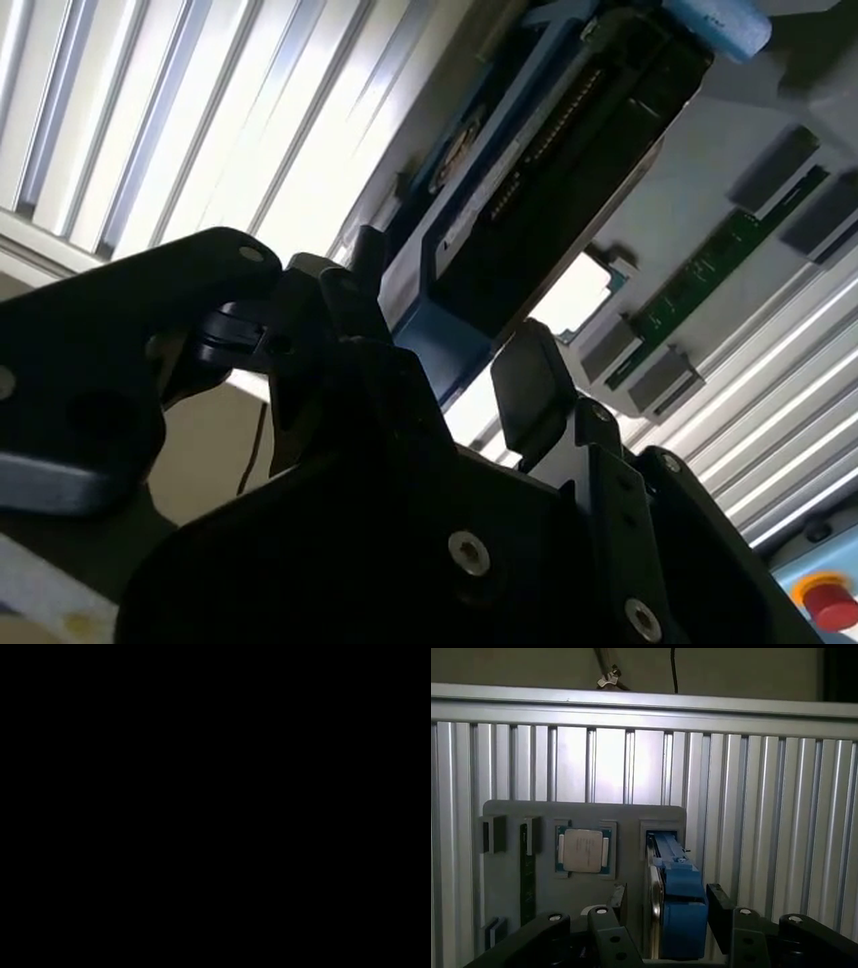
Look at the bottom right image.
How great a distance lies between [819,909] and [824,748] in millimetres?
177

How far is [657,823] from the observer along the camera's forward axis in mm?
262

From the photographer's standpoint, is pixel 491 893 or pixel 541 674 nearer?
pixel 491 893

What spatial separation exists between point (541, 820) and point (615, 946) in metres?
0.209

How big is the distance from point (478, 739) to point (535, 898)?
172 mm

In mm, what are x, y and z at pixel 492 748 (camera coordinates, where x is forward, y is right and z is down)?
(265, -155, -63)

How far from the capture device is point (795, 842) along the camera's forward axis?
284mm

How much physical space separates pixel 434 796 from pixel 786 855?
37.7 centimetres

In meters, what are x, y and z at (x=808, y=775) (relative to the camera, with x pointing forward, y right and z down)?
(0.278, 0.174, -0.039)

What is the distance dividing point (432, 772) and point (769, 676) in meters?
1.081

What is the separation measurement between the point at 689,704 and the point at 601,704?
3.47 inches

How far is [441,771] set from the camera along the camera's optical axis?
0.874 ft

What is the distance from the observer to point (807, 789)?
27.9 cm

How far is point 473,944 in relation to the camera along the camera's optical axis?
0.930ft

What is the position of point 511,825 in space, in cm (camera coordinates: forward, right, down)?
(26.3, -13.4, 1.4)

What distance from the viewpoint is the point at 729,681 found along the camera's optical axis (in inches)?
38.12

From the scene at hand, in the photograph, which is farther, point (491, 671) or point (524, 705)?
point (491, 671)

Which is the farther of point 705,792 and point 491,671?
point 491,671

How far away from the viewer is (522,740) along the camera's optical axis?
0.871 feet

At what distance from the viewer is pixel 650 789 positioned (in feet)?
0.898

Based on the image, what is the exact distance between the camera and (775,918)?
29.0cm
